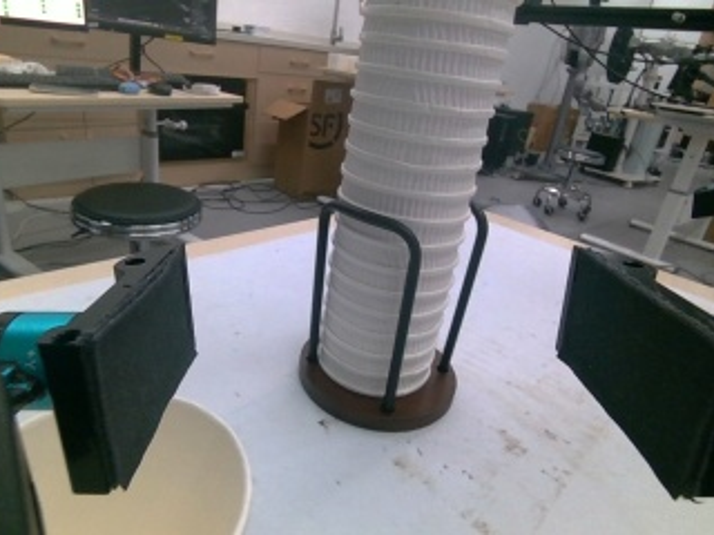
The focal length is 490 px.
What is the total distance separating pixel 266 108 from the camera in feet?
9.442

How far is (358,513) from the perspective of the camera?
23.8cm

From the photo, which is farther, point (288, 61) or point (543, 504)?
point (288, 61)

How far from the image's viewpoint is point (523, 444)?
30.1cm

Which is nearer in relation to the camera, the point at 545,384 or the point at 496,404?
the point at 496,404

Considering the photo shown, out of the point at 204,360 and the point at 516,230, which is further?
the point at 516,230

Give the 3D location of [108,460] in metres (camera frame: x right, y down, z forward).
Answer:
(-0.034, 0.027, 0.065)

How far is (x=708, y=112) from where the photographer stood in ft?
4.622

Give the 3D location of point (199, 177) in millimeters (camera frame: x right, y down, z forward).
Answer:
(-908, -522, 2748)

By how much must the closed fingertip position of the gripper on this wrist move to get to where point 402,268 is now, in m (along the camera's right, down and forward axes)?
(0.021, -0.007, 0.152)

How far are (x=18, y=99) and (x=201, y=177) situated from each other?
65.22 inches

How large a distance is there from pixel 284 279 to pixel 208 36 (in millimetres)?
1698

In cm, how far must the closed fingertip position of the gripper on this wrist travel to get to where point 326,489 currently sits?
17.3

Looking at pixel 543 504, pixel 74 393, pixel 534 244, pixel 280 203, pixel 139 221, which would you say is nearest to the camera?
pixel 74 393

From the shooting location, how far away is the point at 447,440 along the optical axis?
0.967 ft

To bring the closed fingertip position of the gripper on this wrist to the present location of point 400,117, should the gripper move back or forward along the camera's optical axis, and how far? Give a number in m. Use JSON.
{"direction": "forward", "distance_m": 0.125}

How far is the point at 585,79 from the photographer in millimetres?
4062

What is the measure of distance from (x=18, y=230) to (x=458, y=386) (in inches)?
84.25

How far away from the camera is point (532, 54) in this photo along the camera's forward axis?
425.7cm

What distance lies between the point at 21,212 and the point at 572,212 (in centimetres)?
316.6

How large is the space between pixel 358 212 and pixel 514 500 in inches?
6.87

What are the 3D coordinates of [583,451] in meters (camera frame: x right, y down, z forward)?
(0.139, 0.113, 0.304)

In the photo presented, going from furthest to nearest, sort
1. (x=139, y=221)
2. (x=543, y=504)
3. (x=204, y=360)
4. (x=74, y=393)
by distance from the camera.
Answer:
1. (x=139, y=221)
2. (x=204, y=360)
3. (x=543, y=504)
4. (x=74, y=393)

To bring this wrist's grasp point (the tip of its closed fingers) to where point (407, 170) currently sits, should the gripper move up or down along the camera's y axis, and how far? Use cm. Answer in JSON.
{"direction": "up", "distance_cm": 5.6}

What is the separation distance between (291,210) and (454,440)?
7.828 feet

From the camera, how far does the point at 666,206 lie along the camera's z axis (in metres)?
2.425

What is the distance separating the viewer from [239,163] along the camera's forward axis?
9.525ft
